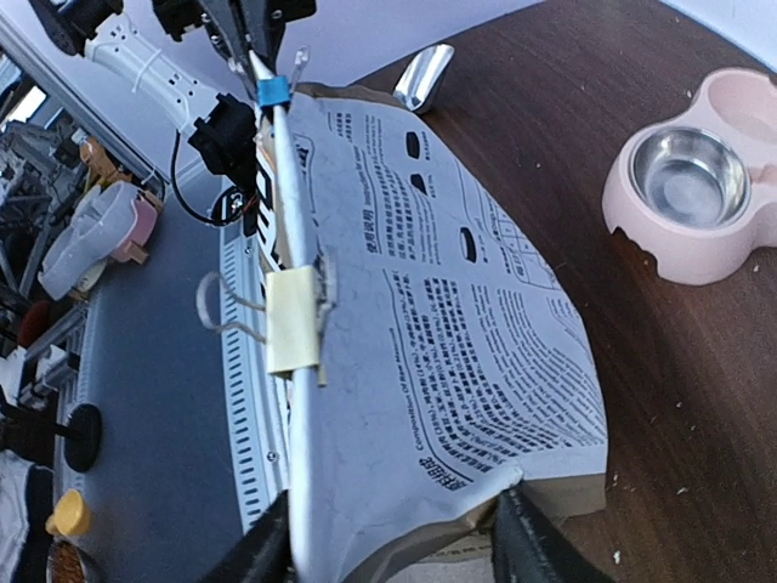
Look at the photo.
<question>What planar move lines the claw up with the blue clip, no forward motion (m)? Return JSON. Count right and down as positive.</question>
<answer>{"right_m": -0.048, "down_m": -0.100}</answer>
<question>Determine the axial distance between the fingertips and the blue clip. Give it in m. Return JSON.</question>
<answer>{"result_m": 0.097}</answer>
